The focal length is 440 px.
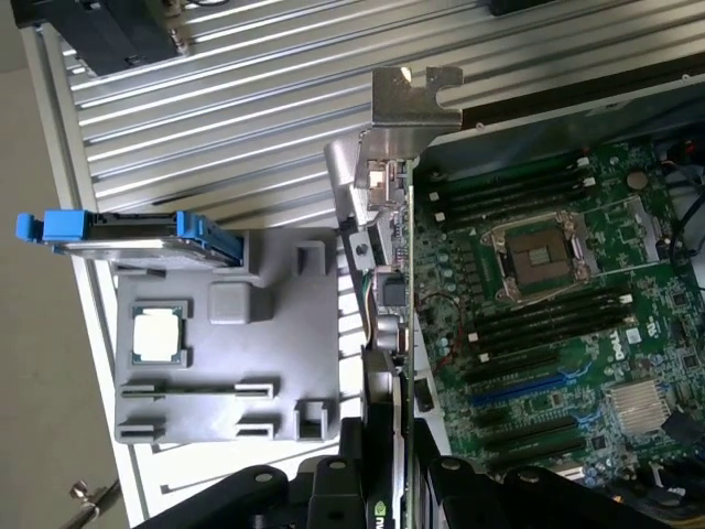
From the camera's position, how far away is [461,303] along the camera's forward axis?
1.358 feet

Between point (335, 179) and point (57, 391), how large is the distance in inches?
55.39

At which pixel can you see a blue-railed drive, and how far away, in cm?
(121, 234), 28.4 cm

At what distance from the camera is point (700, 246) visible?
40.9 centimetres

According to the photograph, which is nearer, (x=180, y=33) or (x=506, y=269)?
(x=506, y=269)

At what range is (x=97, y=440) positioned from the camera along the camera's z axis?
1.273 meters

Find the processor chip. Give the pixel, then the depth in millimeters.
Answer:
[160, 335], 411 millimeters

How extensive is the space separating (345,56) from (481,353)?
33.4 centimetres

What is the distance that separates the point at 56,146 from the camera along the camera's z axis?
1.471ft

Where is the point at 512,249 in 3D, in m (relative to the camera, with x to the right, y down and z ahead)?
(0.155, -0.019, 0.415)

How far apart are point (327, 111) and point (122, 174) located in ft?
0.735

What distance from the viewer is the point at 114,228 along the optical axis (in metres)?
0.285

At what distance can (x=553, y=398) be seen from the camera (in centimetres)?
40.4

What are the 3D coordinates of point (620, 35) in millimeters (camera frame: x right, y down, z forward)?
(286, -248, 455)

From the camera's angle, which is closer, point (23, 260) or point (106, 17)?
point (106, 17)

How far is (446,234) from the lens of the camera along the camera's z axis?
41.9 centimetres

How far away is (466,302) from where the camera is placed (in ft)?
1.358

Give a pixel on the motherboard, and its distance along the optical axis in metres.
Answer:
(551, 331), 0.408 metres

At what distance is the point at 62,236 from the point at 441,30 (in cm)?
41.2

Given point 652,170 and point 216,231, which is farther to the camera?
point 652,170

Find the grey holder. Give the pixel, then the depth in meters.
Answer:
(275,353), 0.424 meters

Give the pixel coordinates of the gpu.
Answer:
[388,308]
